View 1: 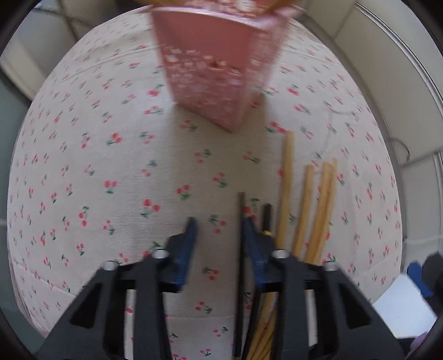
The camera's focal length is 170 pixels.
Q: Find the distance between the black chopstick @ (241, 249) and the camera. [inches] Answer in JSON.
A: {"result_in": 4.8}
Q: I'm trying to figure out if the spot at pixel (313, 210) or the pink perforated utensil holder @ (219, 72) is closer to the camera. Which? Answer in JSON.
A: {"result": "pink perforated utensil holder @ (219, 72)"}
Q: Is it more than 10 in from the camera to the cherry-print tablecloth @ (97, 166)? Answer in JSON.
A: {"result": false}
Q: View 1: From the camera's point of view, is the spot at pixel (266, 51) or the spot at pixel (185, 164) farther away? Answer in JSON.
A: {"result": "spot at pixel (185, 164)"}
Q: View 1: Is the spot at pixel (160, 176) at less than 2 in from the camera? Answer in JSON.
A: {"result": false}
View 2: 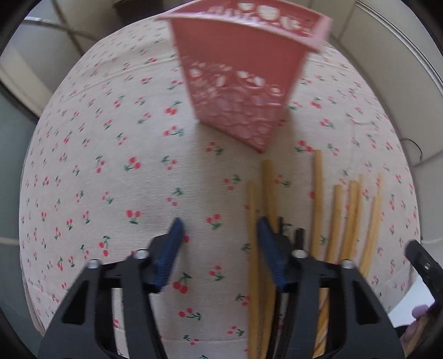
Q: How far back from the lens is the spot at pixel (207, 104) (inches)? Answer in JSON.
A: {"result_in": 4.4}
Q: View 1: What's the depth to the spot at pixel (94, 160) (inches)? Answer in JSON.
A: {"result_in": 5.1}
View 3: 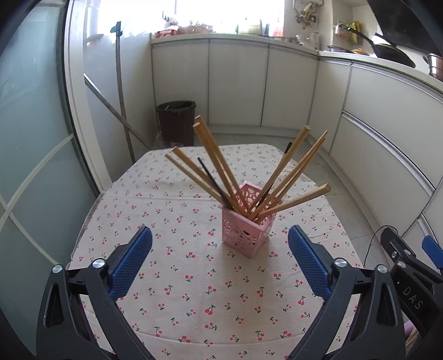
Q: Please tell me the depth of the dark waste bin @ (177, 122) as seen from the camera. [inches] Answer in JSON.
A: {"result_in": 36.6}
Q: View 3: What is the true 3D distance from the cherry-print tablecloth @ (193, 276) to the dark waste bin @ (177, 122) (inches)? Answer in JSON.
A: {"result_in": 34.3}
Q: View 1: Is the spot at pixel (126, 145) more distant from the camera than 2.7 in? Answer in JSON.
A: {"result": true}
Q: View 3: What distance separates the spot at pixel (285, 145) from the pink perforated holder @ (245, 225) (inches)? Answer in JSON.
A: {"result_in": 43.8}
